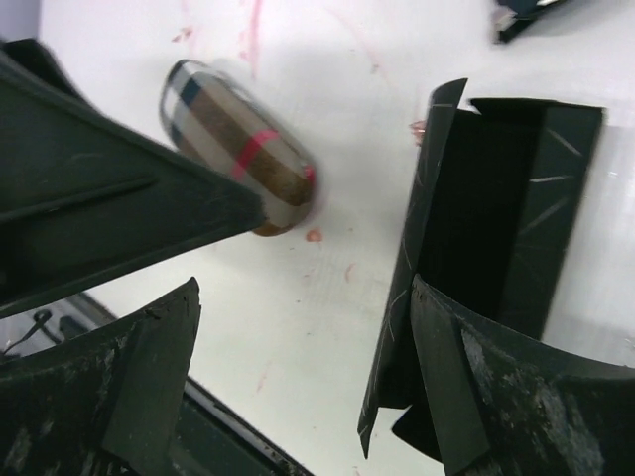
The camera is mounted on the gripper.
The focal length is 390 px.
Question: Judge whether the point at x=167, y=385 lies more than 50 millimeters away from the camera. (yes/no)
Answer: Yes.

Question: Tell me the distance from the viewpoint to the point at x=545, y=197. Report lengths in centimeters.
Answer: 15.2 centimeters.

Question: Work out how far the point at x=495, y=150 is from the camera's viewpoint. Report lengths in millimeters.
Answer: 171 millimeters.

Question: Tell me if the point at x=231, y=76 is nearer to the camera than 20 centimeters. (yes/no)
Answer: No.

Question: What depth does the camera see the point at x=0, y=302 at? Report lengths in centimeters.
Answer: 9.8 centimeters.

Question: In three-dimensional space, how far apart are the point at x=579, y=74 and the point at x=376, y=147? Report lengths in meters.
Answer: 0.102 meters.

